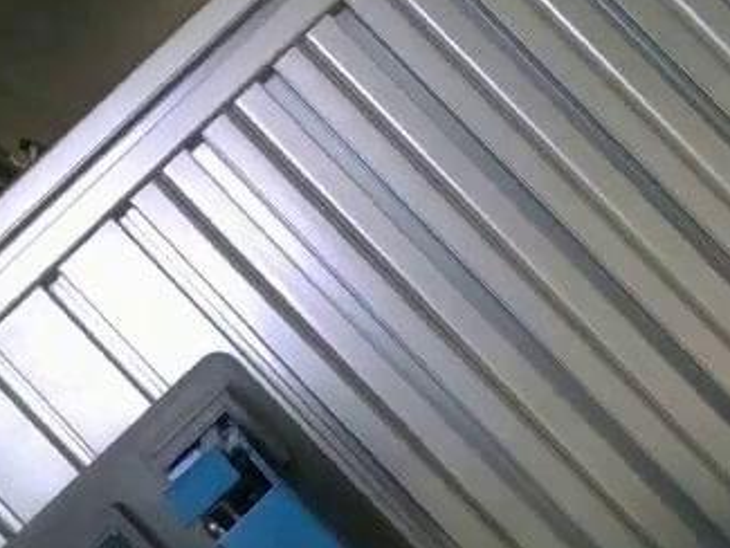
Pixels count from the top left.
Operator: Distance of the disk at x=266, y=537 from the lens? (in millimetres) No need to be exact. Leave out the unit.
Robot: 184
Operator: Depth of the spot at x=549, y=373 from the viewer? (in millimetres) No need to be exact. Leave out the unit.
Robot: 360
Operator: Determine whether the spot at x=596, y=528 is located at a distance greater than 200 mm from the camera. (yes/no)
Robot: Yes.
Operator: Less than 610 mm from the camera: is that where the spot at x=463, y=7 is? (yes/no)
Robot: Yes.
Operator: depth of the spot at x=594, y=34
(in millimetres) No need to be exact. Leave out the unit.
Robot: 377
Operator: Between the disk at x=266, y=537 and the spot at x=549, y=373, how far is it? (in millimetres) No need to be exact. Leave out the unit.
Robot: 199
Operator: farther from camera: the spot at x=580, y=149 or the spot at x=293, y=533?
Robot: spot at x=580, y=149
